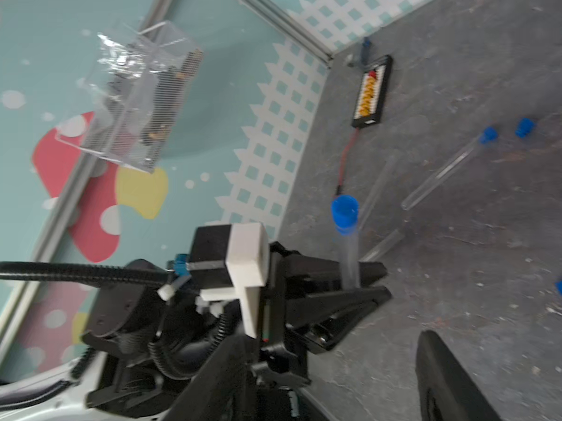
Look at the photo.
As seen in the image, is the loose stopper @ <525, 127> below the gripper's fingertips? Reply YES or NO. NO
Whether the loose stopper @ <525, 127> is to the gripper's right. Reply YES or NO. YES
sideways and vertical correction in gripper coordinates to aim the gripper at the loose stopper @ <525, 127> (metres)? right: 0.237 and down: 0.029
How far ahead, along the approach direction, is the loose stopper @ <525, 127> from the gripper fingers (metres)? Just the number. 0.309
